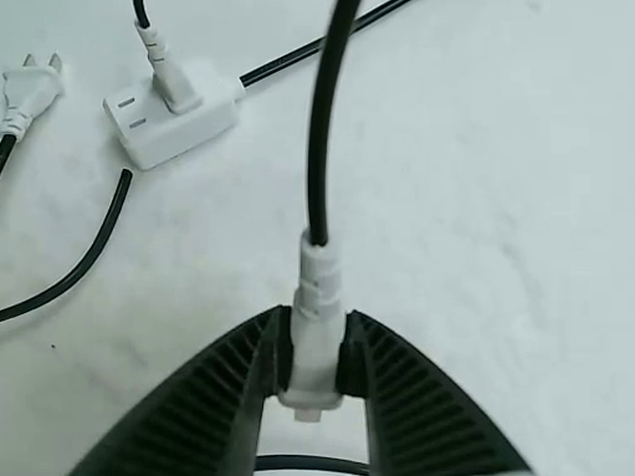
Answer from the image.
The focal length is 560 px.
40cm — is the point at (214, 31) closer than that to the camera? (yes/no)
yes
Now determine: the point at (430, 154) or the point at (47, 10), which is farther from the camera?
point at (47, 10)
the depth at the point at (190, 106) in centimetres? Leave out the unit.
22.3
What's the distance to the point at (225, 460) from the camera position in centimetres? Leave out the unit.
8.7
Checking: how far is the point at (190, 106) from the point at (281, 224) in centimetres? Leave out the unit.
5.8
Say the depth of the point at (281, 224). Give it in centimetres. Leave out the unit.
22.8
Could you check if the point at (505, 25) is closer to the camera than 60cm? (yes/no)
yes
